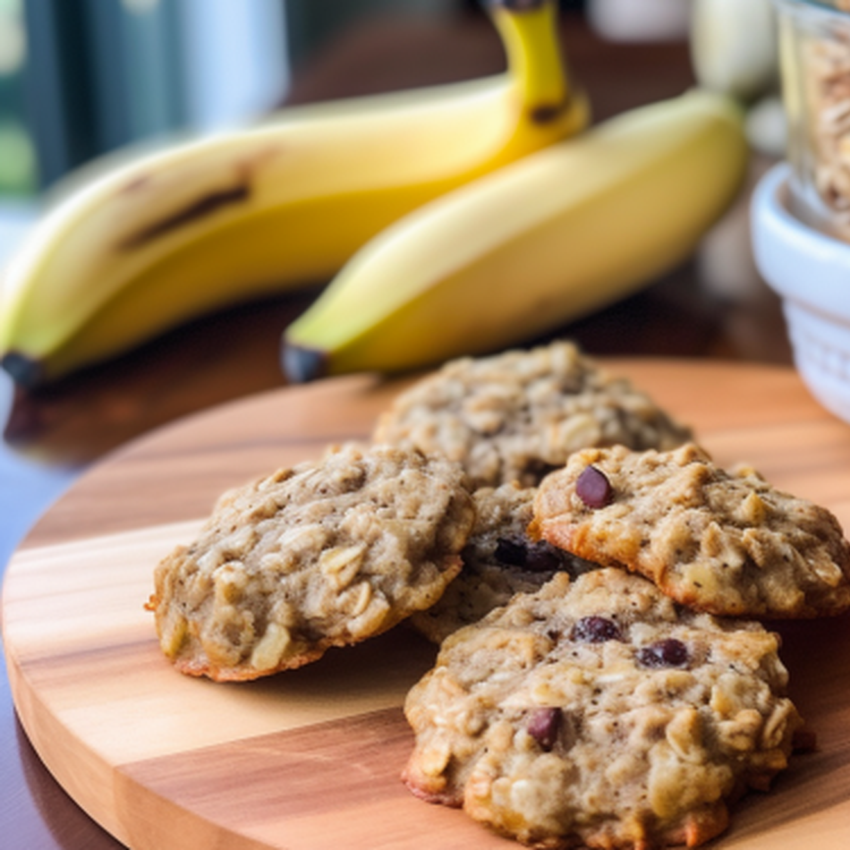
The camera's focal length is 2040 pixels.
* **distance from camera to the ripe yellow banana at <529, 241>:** 0.55 m
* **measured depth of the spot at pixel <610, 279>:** 0.58 m
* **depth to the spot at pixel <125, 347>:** 0.58 m
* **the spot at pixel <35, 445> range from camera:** 0.52 m
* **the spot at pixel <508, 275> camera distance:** 0.54 m
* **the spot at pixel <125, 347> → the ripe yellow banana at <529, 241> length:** 0.12 m
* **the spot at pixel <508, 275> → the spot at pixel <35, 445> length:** 0.13 m
